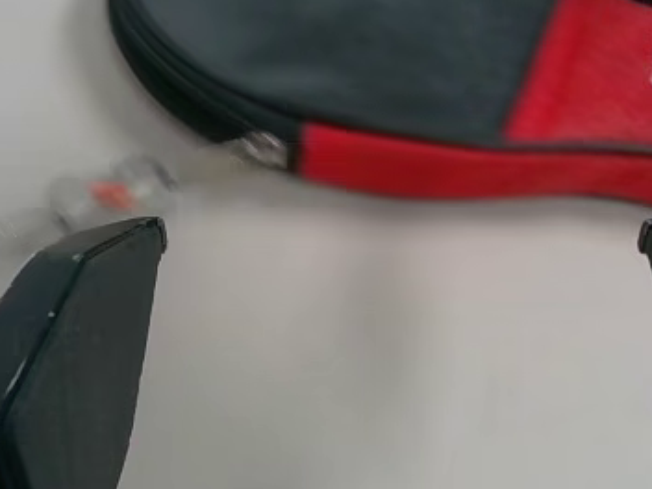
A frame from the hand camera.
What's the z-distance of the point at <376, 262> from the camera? That's 208 millimetres.
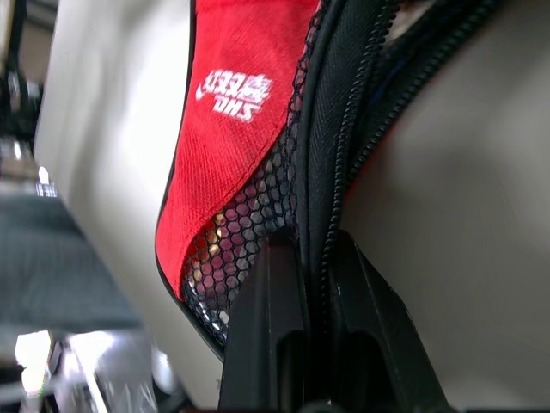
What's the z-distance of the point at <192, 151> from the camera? That's 129 millimetres.
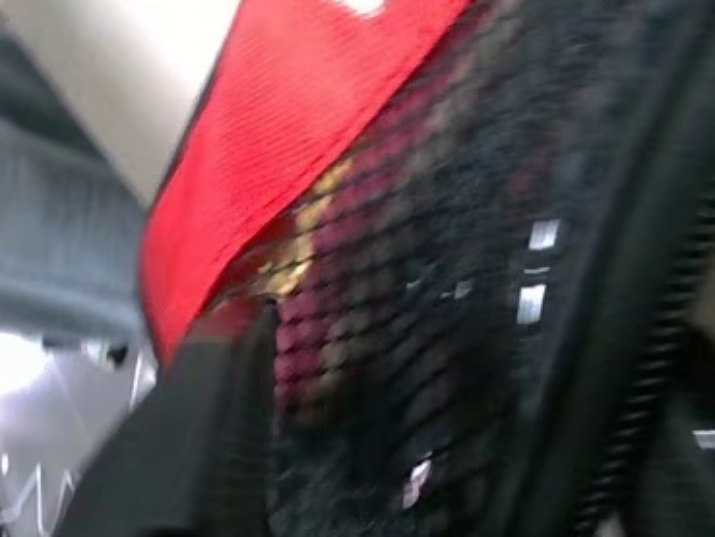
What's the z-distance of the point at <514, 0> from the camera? That's 100 millimetres.
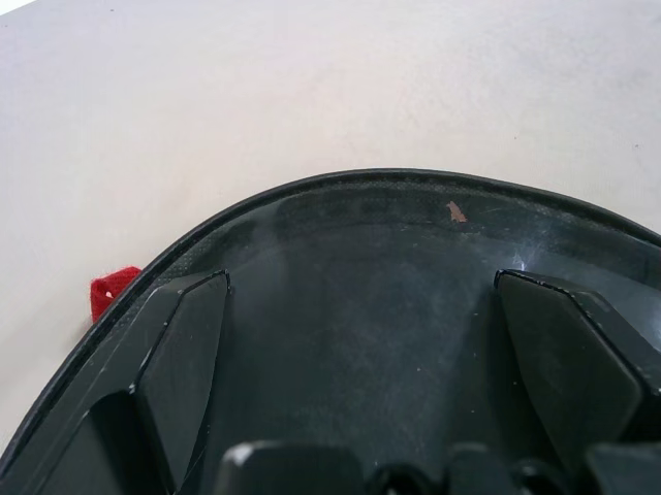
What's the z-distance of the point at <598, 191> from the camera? That's 122 millimetres.
